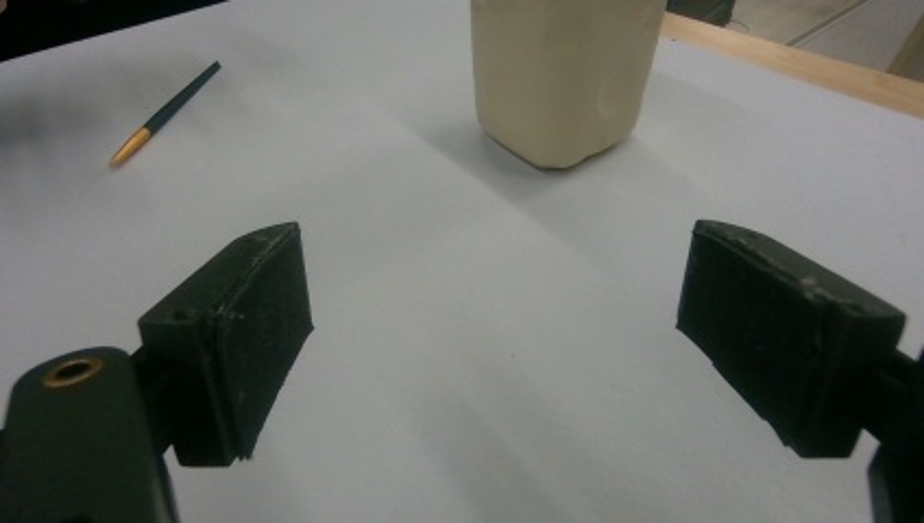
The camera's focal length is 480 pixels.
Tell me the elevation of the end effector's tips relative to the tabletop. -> 8.3 cm.
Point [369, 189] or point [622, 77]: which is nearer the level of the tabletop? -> Point [369, 189].
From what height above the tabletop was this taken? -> 17.0 cm.
